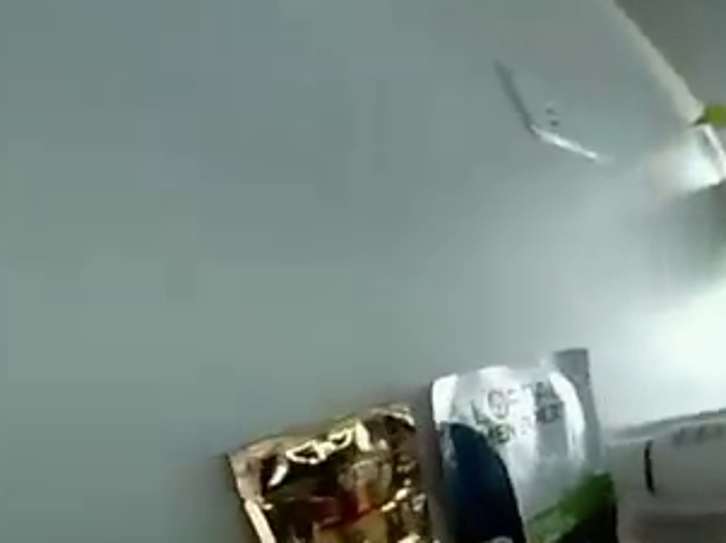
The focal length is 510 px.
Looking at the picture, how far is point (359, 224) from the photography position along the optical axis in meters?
0.176

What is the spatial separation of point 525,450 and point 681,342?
0.933 ft

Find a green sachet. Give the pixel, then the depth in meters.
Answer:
[537, 527], 0.176 meters

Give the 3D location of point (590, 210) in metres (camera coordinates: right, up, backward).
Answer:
(0.150, 0.046, -0.314)

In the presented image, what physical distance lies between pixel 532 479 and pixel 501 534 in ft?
0.097

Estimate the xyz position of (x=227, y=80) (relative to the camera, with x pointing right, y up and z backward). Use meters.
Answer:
(-0.044, 0.068, -0.165)

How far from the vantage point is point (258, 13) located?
7.42 inches

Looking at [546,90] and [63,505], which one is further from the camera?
[546,90]

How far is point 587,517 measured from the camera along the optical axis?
0.650 feet

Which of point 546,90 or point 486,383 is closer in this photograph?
point 486,383

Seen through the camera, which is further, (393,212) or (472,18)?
(472,18)

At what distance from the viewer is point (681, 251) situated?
467 millimetres

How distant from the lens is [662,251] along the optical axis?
1.346ft

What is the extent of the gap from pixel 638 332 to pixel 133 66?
321 mm

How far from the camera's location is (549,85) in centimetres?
36.0

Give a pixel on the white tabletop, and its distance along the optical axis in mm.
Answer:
(37, 191), 113 mm

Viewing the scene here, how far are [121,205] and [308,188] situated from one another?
6.3 centimetres

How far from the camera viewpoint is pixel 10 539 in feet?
0.264

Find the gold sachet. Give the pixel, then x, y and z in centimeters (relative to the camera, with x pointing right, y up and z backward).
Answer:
[344,527], at (-0.4, -7.1, -12.9)

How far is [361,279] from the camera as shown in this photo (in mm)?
168
